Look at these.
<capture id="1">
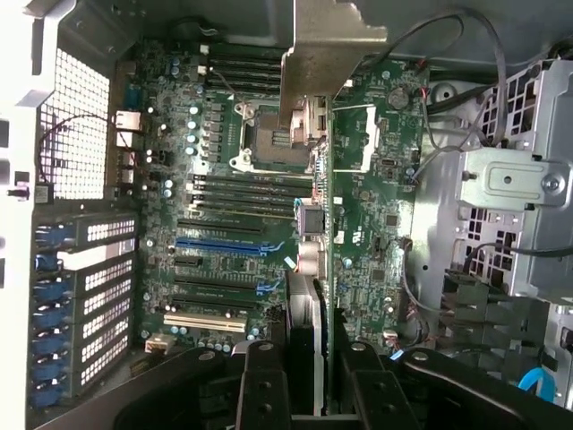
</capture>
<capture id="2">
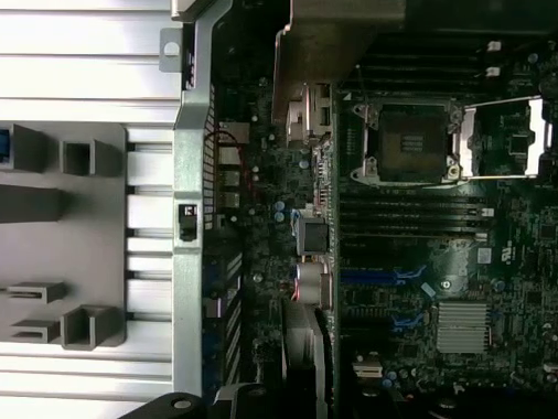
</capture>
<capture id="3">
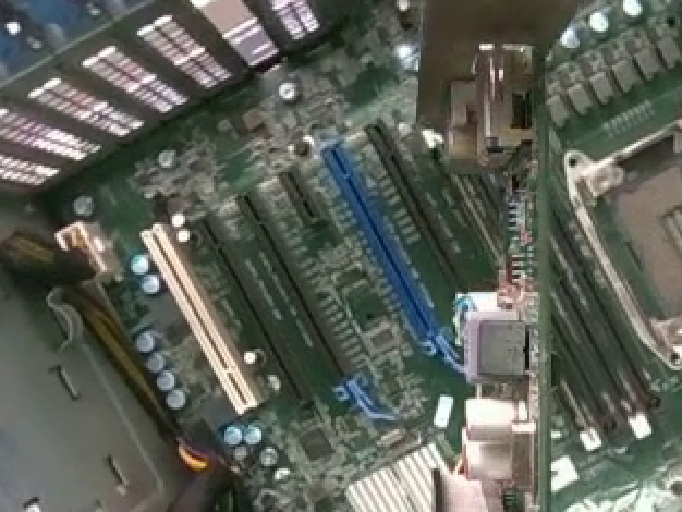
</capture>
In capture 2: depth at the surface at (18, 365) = 41 cm
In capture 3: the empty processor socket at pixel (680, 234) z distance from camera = 35 cm
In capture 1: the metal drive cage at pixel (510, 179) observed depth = 28 cm
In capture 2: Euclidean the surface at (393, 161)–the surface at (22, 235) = 35 cm
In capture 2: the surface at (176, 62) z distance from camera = 25 cm
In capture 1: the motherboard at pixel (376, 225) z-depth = 37 cm
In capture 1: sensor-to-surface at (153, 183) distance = 37 cm
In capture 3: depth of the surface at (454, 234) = 36 cm
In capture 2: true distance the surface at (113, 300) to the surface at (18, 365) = 12 cm
